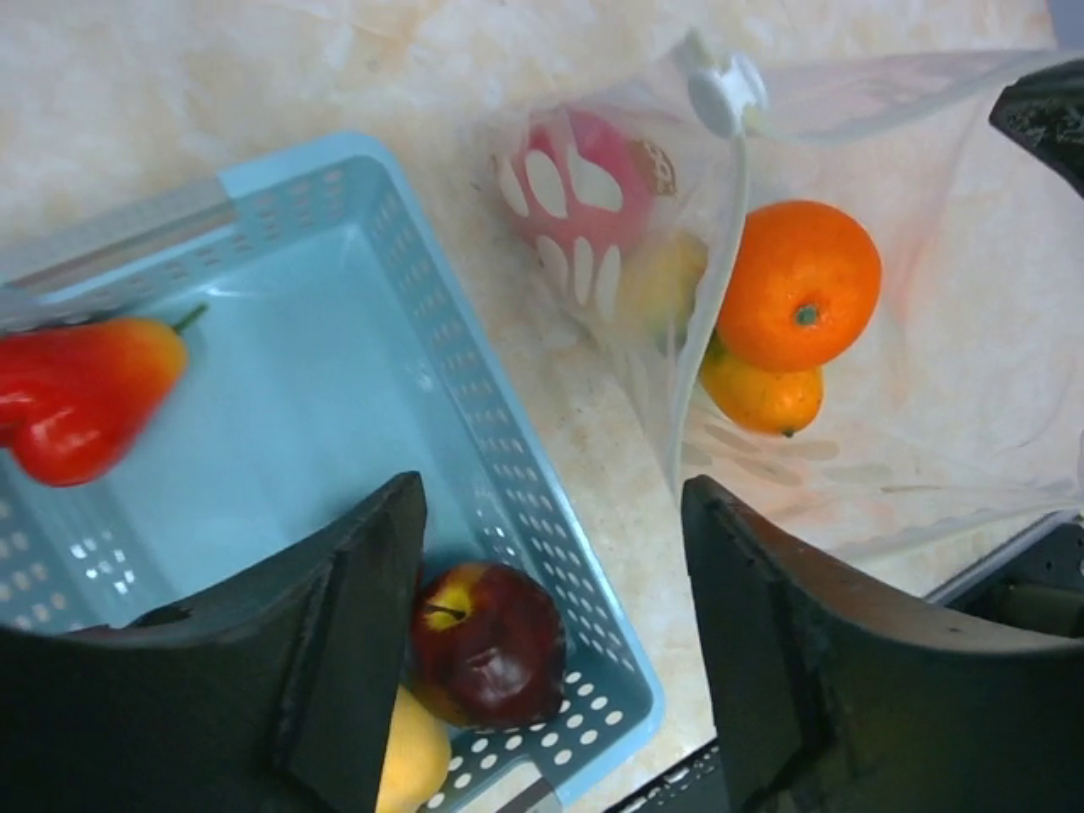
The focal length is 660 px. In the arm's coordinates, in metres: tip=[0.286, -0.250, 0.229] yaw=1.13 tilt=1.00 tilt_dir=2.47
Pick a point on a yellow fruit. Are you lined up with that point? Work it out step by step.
Yellow fruit: pixel (419, 749)
Where the gripper would land, going straight down: (428, 479)
Error right in the image ≈ -0.009 m
Error up in the image ≈ -0.118 m
Image right, in the arm's axes = (cos(yaw), sin(yaw)) = (cos(1.13), sin(1.13)) = (0.427, 0.904)
Image up, in the arm's axes = (-sin(yaw), cos(yaw)) = (-0.904, 0.427)
Move = error right · image right + error up · image up = -0.009 · (0.427, 0.904) + (-0.118) · (-0.904, 0.427) = (0.103, -0.059) m
Target = tip + move = (0.286, -0.250) + (0.103, -0.059) = (0.389, -0.309) m
Length of the move = √(0.103² + (-0.059)²) = 0.119 m
Lined up (within 0.02 m)? 0.119 ≥ 0.02, so no
